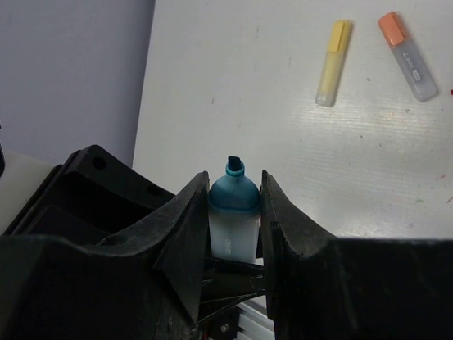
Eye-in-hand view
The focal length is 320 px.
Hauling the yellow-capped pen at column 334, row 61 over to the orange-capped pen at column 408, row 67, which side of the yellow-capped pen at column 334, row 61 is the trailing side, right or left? left
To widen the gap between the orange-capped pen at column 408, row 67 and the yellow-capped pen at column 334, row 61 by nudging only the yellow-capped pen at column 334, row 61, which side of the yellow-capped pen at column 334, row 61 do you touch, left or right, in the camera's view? right
